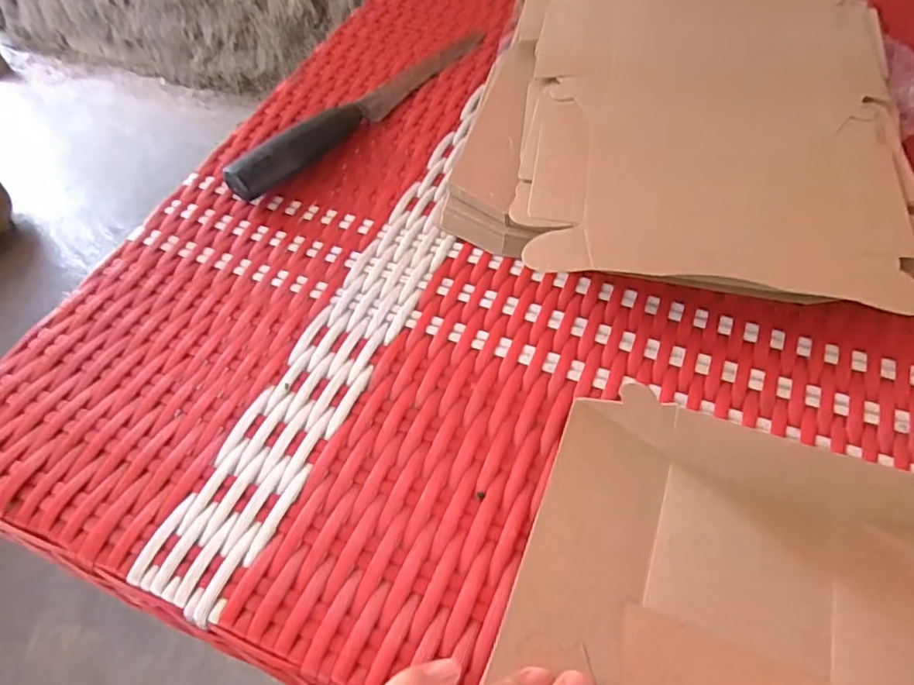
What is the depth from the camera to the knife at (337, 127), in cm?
43.3
